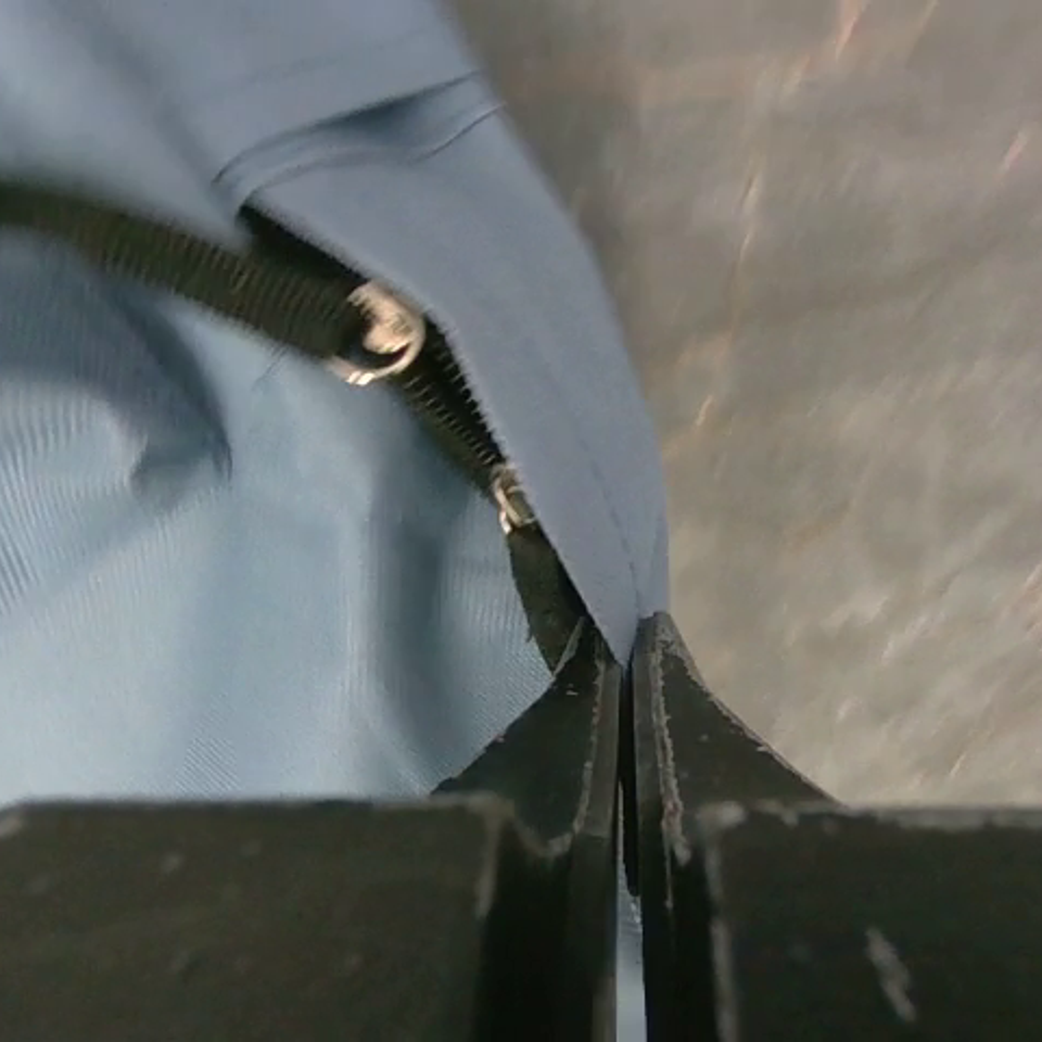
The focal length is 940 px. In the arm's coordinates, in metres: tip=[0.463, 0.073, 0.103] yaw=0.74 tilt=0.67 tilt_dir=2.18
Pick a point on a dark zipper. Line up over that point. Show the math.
Dark zipper: at (452, 417)
Spot straight below the gripper: (596, 504)
Offset right in the picture ≈ -0.029 m
Offset up in the picture ≈ 0.031 m
Picture right, in the arm's axes = (cos(yaw), sin(yaw)) = (cos(0.74), sin(0.74)) = (0.738, 0.674)
Picture up, in the arm's axes = (-sin(yaw), cos(yaw)) = (-0.674, 0.738)
Move = offset right · picture right + offset up · picture up = -0.029 · (0.738, 0.674) + 0.031 · (-0.674, 0.738) = (-0.042, 0.003) m
Goal = tip + move = (0.463, 0.073) + (-0.042, 0.003) = (0.421, 0.076) m
Distance to move = √((-0.042)² + 0.003²) = 0.042 m
Lined up before moving (within 0.02 m)? 0.042 ≥ 0.02, so no
